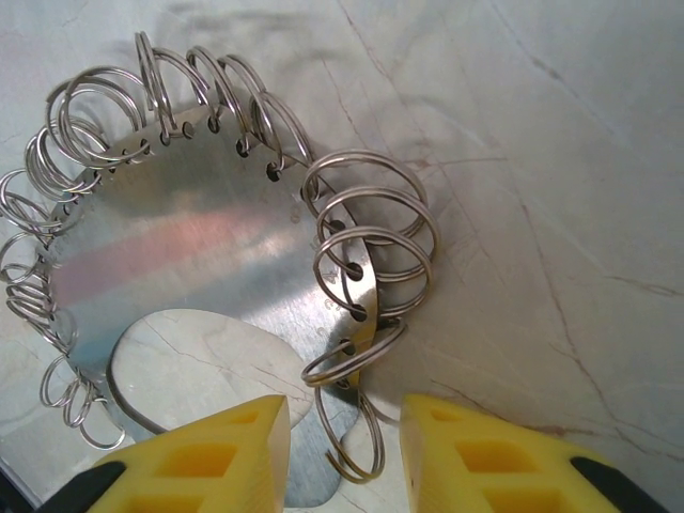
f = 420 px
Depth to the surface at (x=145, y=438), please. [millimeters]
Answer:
Close to 169 millimeters.
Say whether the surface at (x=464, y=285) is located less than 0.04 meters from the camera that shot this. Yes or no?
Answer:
No.
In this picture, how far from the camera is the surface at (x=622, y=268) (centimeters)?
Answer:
6.2 centimeters, roughly.
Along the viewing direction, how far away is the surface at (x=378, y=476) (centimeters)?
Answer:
That's 10.2 centimeters.
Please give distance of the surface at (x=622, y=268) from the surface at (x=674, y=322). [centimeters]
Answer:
Straight line: 1.0 centimeters.
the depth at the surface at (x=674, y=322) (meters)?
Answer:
Roughly 0.060 meters.
